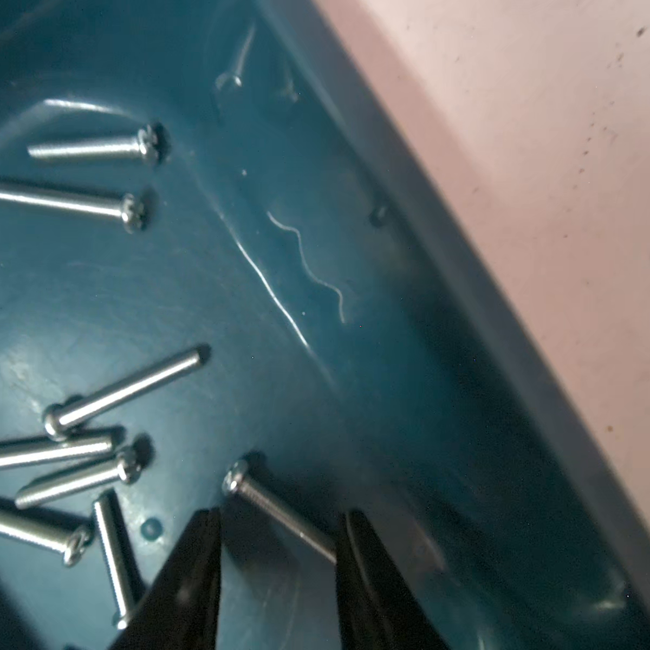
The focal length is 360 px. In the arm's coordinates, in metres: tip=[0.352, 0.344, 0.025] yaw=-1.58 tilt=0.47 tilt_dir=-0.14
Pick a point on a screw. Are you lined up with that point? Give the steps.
Screw: at (240, 483)
Spot straight below the gripper: (287, 514)
Error right in the picture ≈ -0.014 m
Error up in the picture ≈ 0.009 m
Picture right, in the arm's axes = (cos(yaw), sin(yaw)) = (cos(-1.58), sin(-1.58)) = (-0.009, -1.000)
Picture up, in the arm's axes = (-sin(yaw), cos(yaw)) = (1.000, -0.009)
Move = error right × picture right + error up × picture up = -0.014 × (-0.009, -1.000) + 0.009 × (1.000, -0.009) = (0.009, 0.014) m
New position = tip + move = (0.352, 0.344) + (0.009, 0.014) = (0.361, 0.358) m
Distance to move = √(0.009² + 0.014²) = 0.017 m
Lined up (within 0.02 m)? 0.017 < 0.02, so yes
